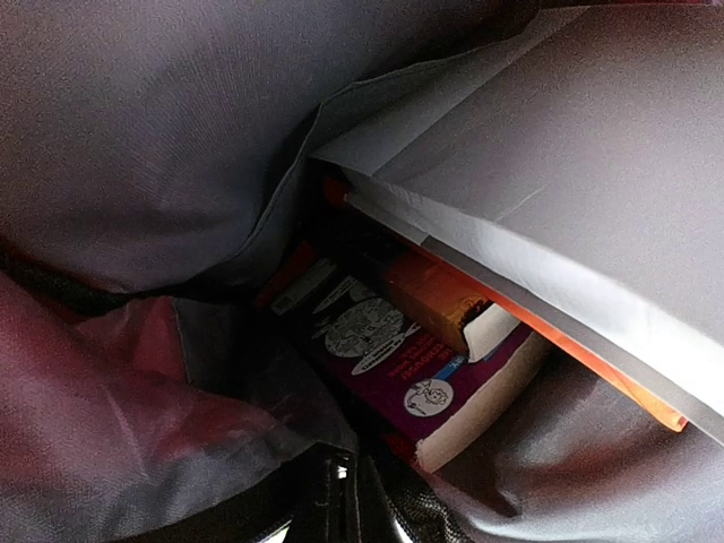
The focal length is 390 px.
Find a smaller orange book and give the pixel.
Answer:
[447,299]

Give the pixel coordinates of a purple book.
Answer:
(413, 379)

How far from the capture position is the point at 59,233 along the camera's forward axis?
0.108 metres

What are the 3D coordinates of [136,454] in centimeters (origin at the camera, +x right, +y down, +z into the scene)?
(-7.4, 6.2, 10.8)

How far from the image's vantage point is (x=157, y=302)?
0.460 ft

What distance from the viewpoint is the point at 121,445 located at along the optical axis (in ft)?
0.346

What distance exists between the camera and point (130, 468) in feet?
0.346

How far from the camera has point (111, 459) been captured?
102 millimetres

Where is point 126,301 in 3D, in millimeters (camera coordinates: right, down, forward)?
(-91, 12, 137)

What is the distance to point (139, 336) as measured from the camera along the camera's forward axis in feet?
0.440

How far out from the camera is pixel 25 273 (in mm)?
110

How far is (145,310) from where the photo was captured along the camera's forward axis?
13.8cm
